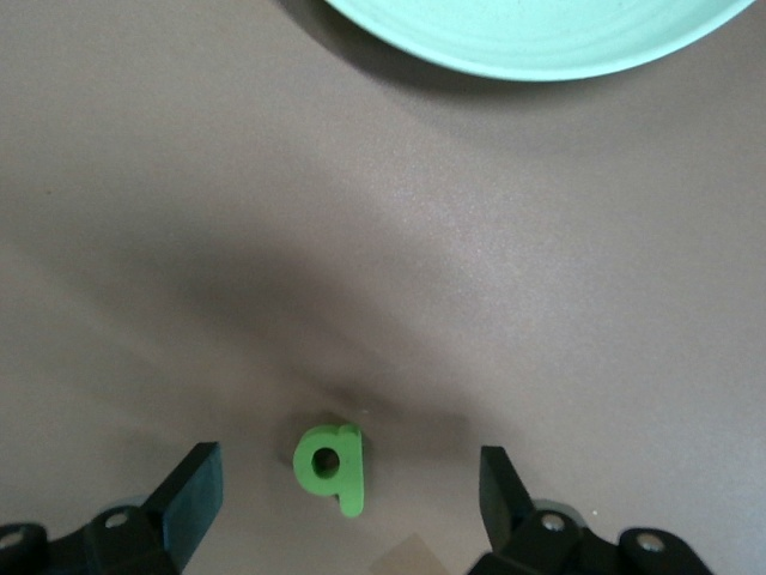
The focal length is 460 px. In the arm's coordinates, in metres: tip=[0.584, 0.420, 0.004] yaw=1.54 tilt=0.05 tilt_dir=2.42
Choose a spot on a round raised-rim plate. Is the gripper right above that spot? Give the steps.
Round raised-rim plate: pixel (535, 41)
Spot straight below the gripper: (355, 454)
Offset right in the image: about 0.064 m
Offset up in the image: about 0.142 m
Image right, in the arm's axes = (cos(yaw), sin(yaw)) = (cos(1.54), sin(1.54)) = (0.031, 1.000)
Image up, in the arm's axes = (-sin(yaw), cos(yaw)) = (-1.000, 0.031)
Move = offset right * image right + offset up * image up = 0.064 * (0.031, 1.000) + 0.142 * (-1.000, 0.031) = (-0.140, 0.068) m
Goal = tip + move = (0.584, 0.420) + (-0.140, 0.068) = (0.444, 0.488) m
Length of the move = sqrt((-0.140)^2 + 0.068^2) = 0.156 m
Lined up (within 0.02 m)? 0.156 >= 0.02, so no
